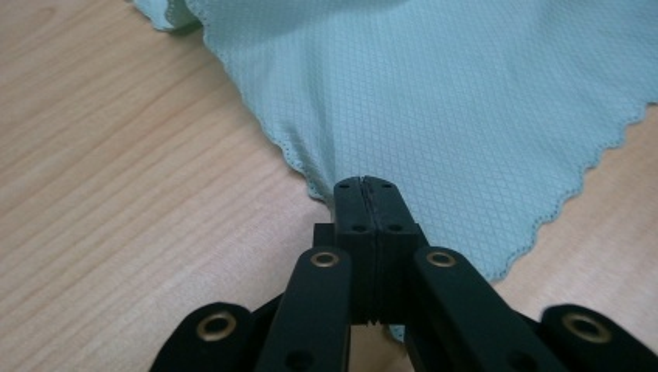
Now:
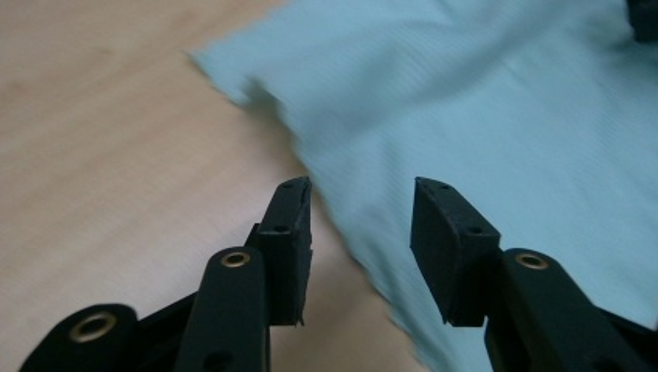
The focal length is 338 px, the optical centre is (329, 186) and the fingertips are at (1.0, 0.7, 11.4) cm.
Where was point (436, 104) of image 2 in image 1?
[368, 5]
